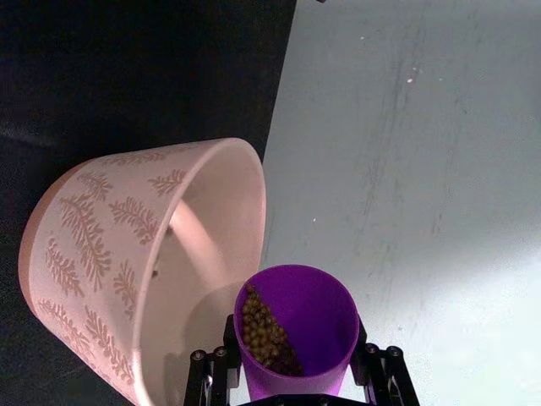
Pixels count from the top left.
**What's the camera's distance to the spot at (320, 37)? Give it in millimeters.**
About 742 millimeters.

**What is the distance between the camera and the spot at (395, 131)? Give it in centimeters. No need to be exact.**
About 68 centimeters.

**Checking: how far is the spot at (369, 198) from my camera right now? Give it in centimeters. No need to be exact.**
About 68 centimeters.

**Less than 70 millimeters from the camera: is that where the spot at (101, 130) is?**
Nope.

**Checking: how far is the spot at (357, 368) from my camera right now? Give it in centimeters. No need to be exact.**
About 14 centimeters.

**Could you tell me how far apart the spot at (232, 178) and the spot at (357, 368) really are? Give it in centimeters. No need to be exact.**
About 12 centimeters.

